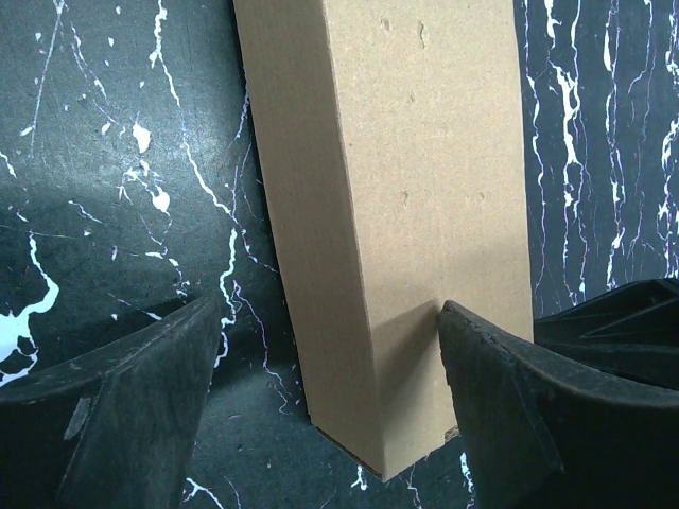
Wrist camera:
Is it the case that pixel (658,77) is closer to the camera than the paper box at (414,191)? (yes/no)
no
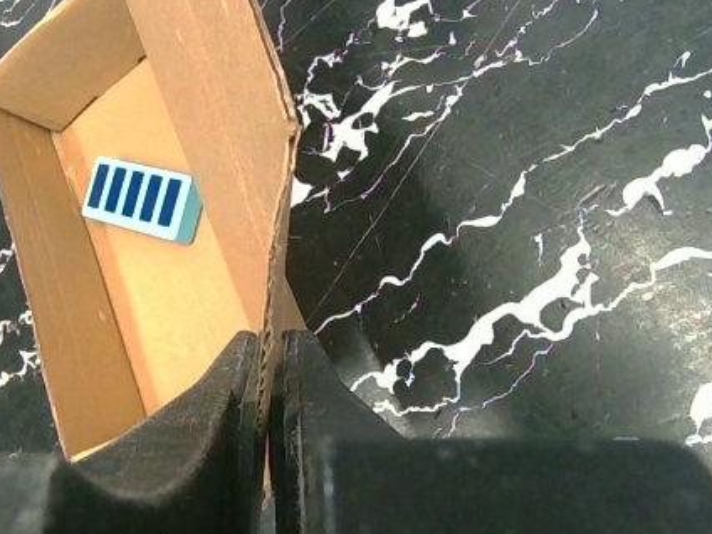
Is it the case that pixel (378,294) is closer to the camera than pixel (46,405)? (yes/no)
yes
